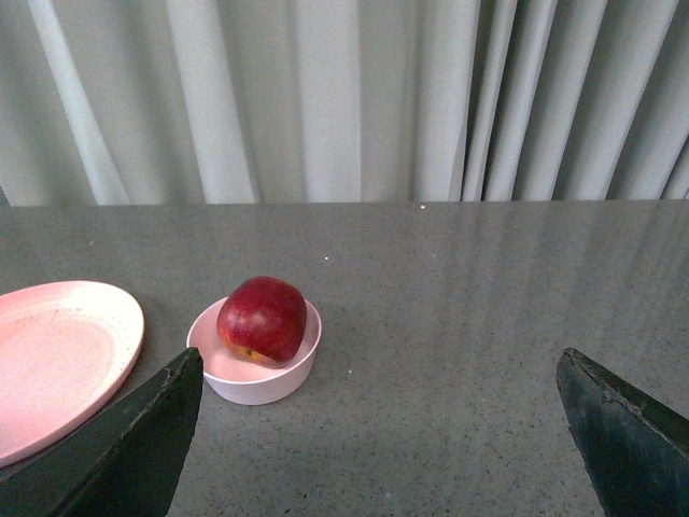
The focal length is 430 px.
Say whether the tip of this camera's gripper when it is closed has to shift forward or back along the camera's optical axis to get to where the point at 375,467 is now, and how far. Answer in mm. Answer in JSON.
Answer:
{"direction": "forward", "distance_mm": 226}

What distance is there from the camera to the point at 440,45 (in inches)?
22.64

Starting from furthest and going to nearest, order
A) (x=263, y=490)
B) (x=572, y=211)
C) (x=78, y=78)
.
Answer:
(x=572, y=211) > (x=78, y=78) > (x=263, y=490)

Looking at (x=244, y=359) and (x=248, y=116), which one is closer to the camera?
(x=244, y=359)

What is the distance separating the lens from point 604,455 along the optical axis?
0.084m

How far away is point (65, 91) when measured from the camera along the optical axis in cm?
62.8

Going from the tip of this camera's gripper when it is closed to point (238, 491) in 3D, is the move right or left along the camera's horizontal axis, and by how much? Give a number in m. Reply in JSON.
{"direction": "left", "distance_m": 0.086}

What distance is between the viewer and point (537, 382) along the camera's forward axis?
1.292 feet

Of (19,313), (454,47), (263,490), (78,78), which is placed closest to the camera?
(263,490)

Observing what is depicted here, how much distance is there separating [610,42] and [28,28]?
0.815 m

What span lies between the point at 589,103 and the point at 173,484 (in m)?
0.732

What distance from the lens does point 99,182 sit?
0.725 metres

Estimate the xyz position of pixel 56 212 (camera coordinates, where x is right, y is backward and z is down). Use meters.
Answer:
(-0.500, -0.736, -0.088)

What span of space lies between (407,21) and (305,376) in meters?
0.487

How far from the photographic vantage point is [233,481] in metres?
0.320

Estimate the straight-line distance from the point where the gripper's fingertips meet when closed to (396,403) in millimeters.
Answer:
297

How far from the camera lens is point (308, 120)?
65.9 cm

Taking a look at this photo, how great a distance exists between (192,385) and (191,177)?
71.9 cm

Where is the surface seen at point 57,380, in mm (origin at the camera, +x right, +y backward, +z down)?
(-270, -398, 110)

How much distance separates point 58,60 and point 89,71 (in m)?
0.042

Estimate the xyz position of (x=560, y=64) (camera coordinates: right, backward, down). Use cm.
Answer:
(29.5, -58.1, -27.3)

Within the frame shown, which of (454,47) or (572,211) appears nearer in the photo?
(454,47)

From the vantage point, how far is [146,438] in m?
0.076

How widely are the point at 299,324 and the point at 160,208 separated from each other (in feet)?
1.562

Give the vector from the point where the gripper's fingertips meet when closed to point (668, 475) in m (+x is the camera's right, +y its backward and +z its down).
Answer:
(0.045, 0.030, 0.012)

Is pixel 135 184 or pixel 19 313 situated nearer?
pixel 19 313

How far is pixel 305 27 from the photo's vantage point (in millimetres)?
584
